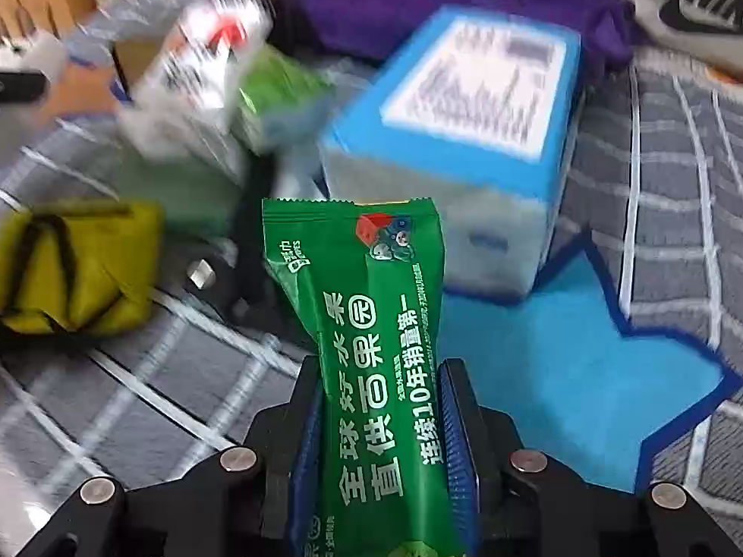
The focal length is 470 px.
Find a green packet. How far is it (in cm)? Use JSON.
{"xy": [359, 272], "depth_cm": 12.8}
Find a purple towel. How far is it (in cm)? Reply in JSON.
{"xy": [363, 1], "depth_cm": 41.2}
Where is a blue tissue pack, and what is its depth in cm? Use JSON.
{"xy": [464, 121], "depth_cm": 17.5}
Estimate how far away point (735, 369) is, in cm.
14.9
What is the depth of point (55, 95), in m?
0.341
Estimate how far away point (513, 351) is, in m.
0.170
